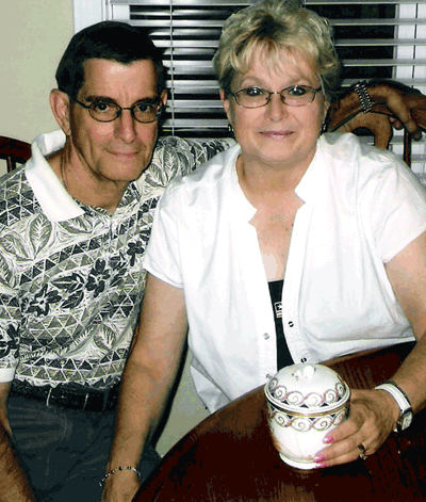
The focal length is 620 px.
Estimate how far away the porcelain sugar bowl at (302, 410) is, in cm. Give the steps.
Endpoints: (307, 363), (307, 470)
Real size ≈ 15.5 cm
Apparent size = 470 - 363 = 107 px
Distance from the camera = focal length * real size / apparent size = 620 * 15.5 / 107 = 89.8 cm
